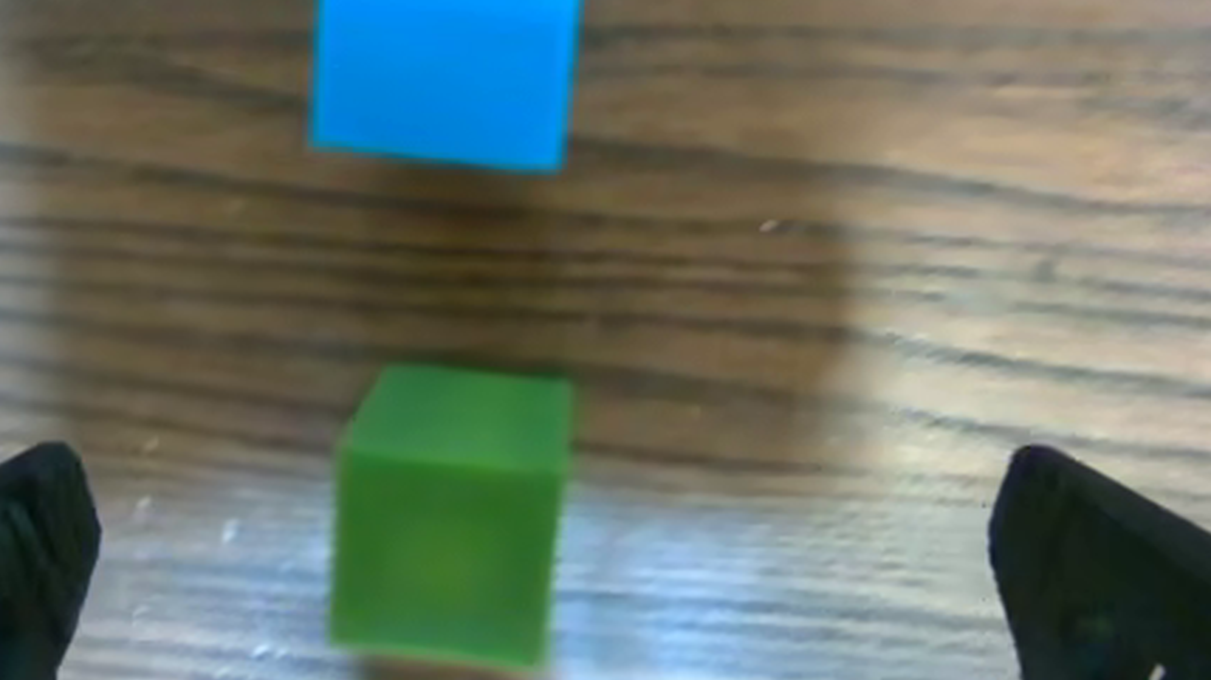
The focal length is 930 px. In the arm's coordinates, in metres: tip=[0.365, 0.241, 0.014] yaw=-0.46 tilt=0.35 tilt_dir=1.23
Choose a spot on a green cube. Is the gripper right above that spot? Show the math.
Green cube: at (455, 447)
Spot straight below the gripper: (533, 484)
Offset right in the picture ≈ -0.009 m
Offset up in the picture ≈ 0.002 m
Picture right, in the arm's axes = (cos(yaw), sin(yaw)) = (cos(-0.46), sin(-0.46)) = (0.896, -0.444)
Picture up, in the arm's axes = (-sin(yaw), cos(yaw)) = (0.444, 0.896)
Move = offset right × picture right + offset up × picture up = -0.009 × (0.896, -0.444) + 0.002 × (0.444, 0.896) = (-0.007, 0.006) m
Goal = tip + move = (0.365, 0.241) + (-0.007, 0.006) = (0.358, 0.247) m
Length of the move = √((-0.007)² + 0.006²) = 0.009 m
Lined up (within 0.02 m)? 0.009 < 0.02, so yes
